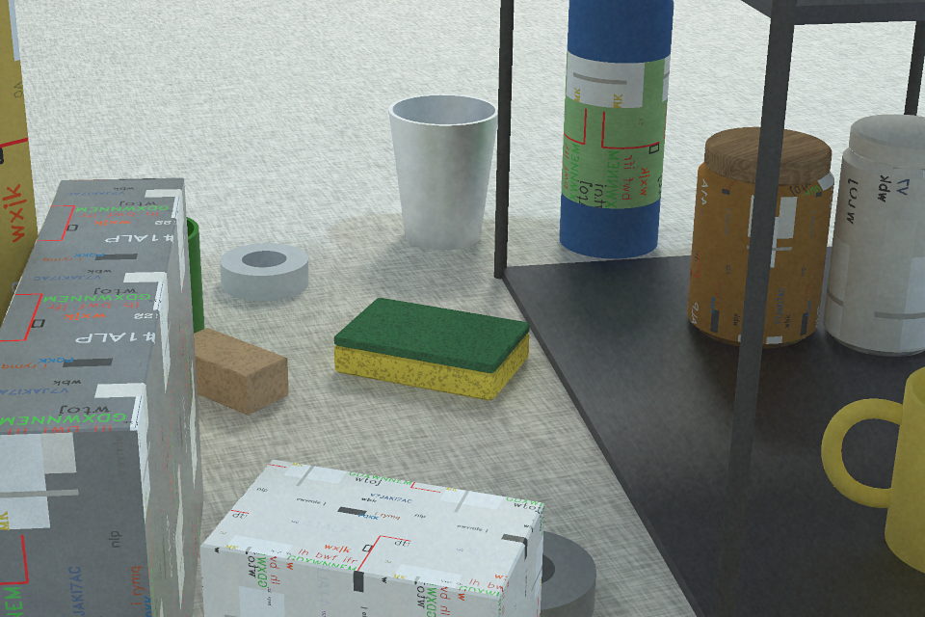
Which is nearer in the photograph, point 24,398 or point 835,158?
point 24,398

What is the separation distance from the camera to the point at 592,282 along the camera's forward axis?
1106mm

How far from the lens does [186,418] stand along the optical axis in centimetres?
73.7

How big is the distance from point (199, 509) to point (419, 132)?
416mm

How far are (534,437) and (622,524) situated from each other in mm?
105

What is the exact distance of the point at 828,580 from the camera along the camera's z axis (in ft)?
2.50

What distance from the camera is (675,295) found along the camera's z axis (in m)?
1.09

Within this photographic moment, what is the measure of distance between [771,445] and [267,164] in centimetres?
62.2

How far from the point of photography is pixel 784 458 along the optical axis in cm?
87.5

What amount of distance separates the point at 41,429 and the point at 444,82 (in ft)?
3.72

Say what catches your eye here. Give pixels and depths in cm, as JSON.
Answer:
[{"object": "cup", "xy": [443, 167], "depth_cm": 114.6}, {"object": "box", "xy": [238, 372], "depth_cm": 92.3}]

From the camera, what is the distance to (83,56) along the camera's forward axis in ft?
5.55

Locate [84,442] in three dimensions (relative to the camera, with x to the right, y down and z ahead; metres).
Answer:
(-0.128, 0.045, 0.527)

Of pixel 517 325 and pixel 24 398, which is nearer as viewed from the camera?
pixel 24 398

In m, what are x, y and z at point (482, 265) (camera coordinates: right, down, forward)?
(0.015, -0.032, 1.153)

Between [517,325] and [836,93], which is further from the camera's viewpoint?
[836,93]

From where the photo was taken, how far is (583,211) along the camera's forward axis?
3.814 ft

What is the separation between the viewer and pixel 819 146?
99.1cm
